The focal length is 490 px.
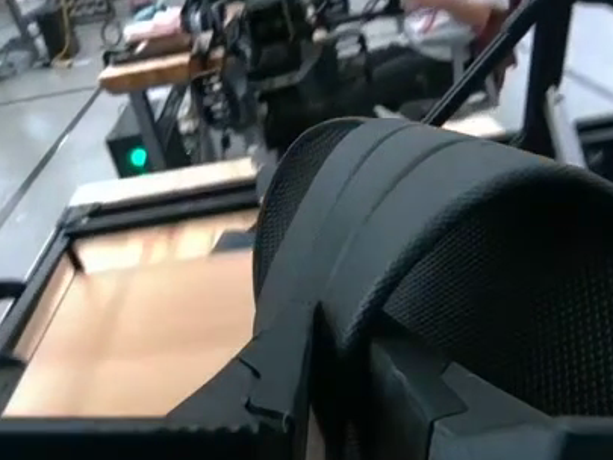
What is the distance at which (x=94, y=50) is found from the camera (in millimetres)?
4892

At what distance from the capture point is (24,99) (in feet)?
15.495

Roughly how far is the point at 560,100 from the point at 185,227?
56.6cm

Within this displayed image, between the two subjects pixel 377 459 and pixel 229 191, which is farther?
pixel 229 191

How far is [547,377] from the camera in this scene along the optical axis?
0.134 meters

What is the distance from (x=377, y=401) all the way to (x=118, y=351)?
28.8 centimetres

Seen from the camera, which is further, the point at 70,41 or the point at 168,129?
the point at 70,41

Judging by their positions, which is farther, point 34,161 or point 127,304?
point 34,161

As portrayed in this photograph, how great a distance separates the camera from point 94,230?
729 millimetres

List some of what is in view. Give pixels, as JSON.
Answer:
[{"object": "strap band", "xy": [371, 195]}]

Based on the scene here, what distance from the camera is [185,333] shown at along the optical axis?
0.331m

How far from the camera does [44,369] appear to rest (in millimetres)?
323

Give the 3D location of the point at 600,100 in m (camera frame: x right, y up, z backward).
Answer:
(1.542, 0.680, -2.617)

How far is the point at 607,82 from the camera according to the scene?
2.777m

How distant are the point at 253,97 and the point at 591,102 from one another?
2.682m

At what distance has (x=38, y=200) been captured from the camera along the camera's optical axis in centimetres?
285.7

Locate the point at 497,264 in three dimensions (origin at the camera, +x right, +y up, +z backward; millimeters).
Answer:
(54, -10, -141)

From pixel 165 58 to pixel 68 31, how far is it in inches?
155.73
